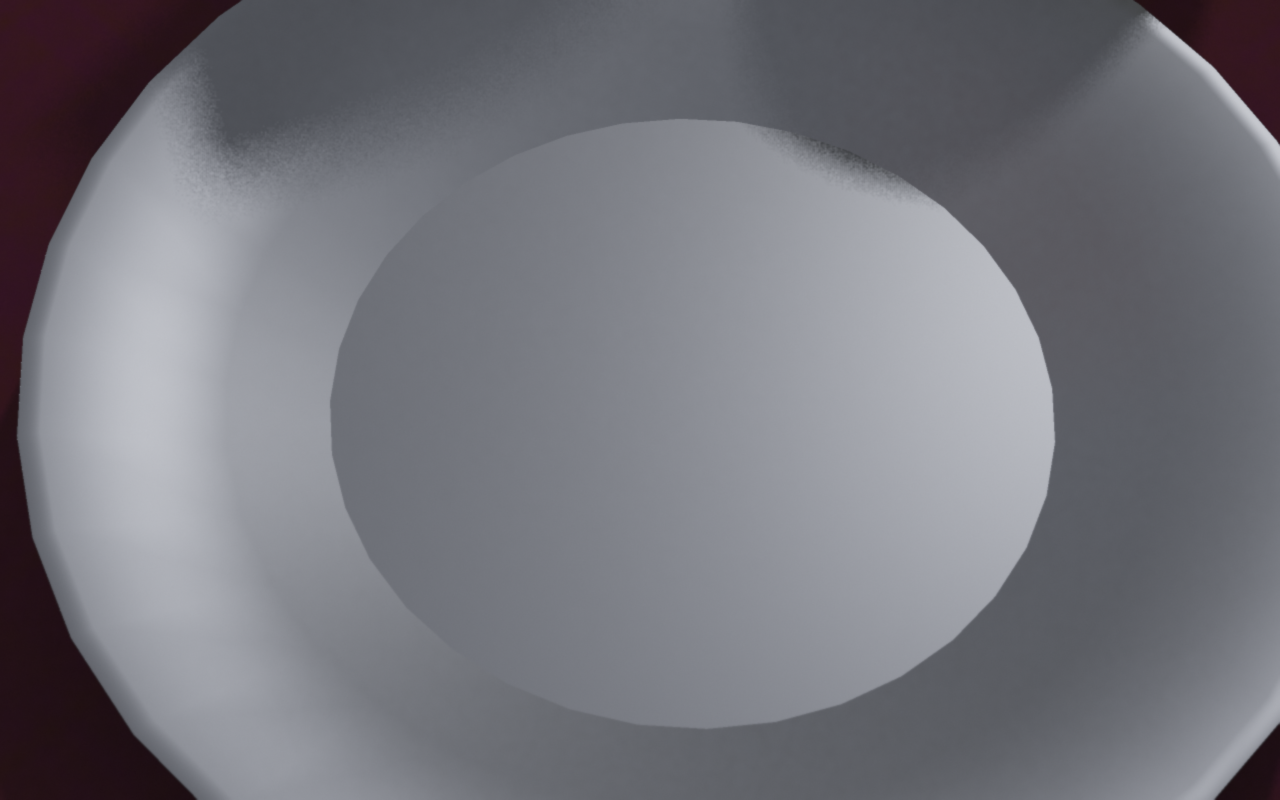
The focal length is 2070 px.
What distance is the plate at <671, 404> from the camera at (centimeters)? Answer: 29.9
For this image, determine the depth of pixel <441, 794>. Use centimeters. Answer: 25.6
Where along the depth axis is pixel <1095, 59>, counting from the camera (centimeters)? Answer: 31.8
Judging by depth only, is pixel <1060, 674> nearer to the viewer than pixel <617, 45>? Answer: yes
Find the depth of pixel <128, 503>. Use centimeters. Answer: 27.5
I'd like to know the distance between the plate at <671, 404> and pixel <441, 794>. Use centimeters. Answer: 7.1
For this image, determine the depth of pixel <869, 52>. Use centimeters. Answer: 32.8
